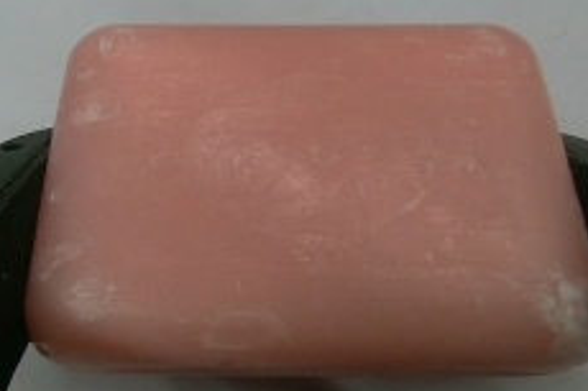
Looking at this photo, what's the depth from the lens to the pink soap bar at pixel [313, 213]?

7.3 centimetres

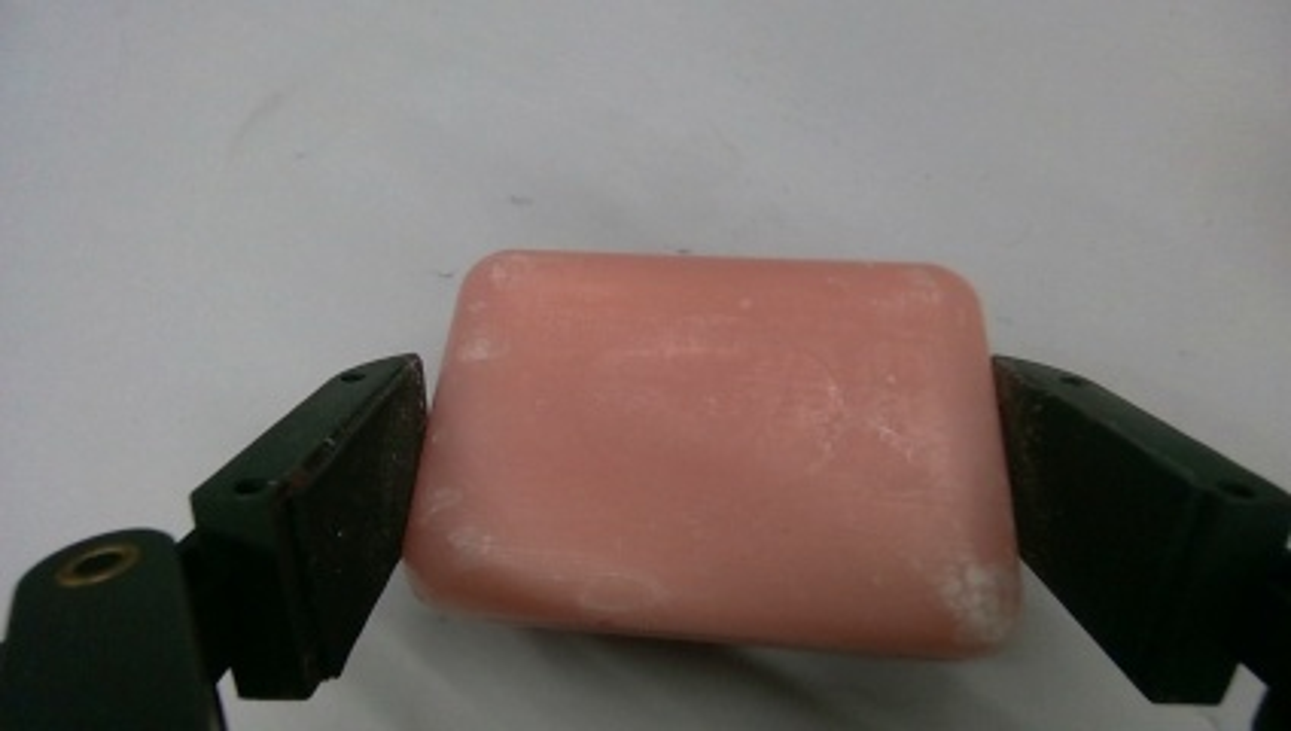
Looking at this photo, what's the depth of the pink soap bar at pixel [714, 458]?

7.4 centimetres

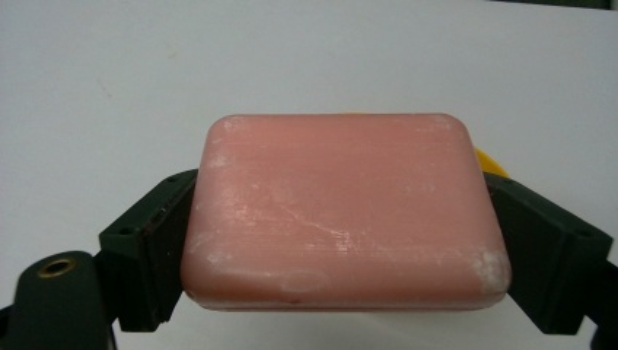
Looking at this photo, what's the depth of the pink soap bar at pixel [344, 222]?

7.2 centimetres

